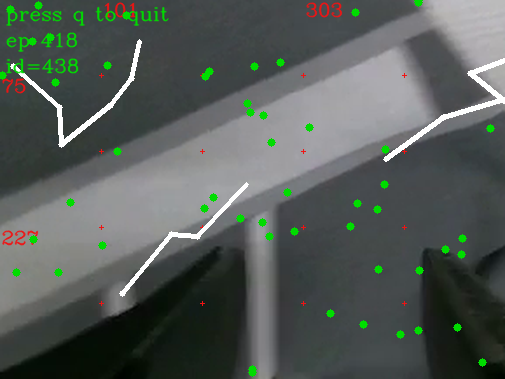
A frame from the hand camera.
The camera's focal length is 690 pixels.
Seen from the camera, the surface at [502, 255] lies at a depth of 216 millimeters.
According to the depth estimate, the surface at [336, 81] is 207 millimeters from the camera.
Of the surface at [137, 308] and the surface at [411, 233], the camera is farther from the surface at [411, 233].
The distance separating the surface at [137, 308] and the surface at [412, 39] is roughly 133 millimeters.
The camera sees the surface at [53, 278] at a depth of 219 millimeters.
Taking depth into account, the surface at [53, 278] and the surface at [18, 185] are 30 millimeters apart.
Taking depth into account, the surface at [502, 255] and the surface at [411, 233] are 32 millimeters apart.
